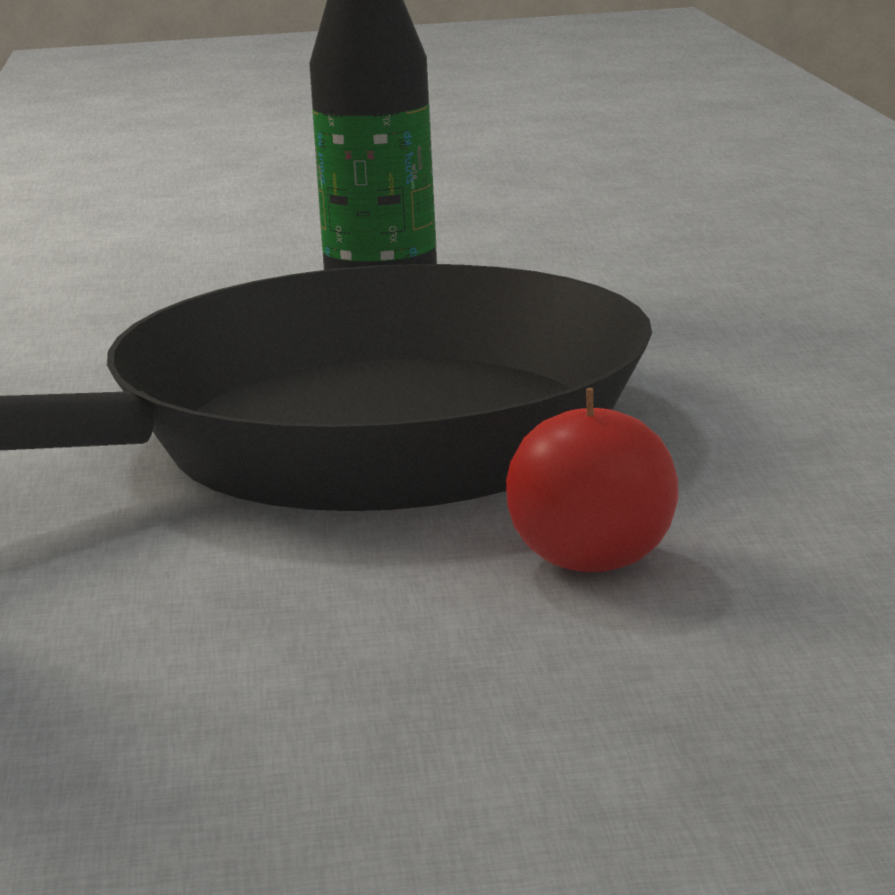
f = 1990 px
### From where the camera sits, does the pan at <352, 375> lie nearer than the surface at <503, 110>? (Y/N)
Y

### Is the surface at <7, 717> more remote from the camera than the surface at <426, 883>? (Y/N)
Y

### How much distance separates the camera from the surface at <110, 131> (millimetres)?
1598 mm

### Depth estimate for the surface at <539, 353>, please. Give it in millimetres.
950 mm

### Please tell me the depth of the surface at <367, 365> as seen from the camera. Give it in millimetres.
972 mm

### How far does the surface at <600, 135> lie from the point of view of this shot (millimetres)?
1491 mm

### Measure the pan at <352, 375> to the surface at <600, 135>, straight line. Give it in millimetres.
590 mm

